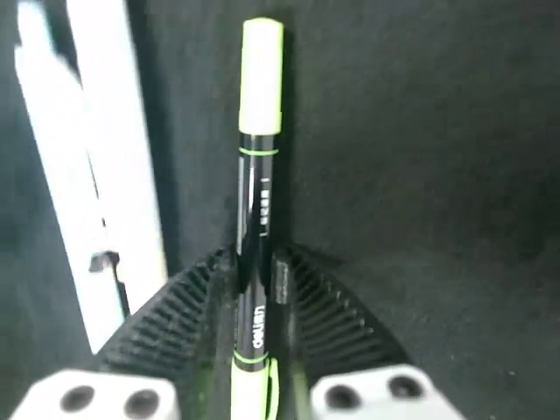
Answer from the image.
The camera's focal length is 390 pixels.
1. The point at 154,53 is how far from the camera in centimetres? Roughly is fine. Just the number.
10
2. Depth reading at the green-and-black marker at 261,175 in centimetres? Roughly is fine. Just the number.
11
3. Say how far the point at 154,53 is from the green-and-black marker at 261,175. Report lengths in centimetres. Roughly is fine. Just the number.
4
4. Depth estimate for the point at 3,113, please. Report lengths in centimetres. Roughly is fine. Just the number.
11
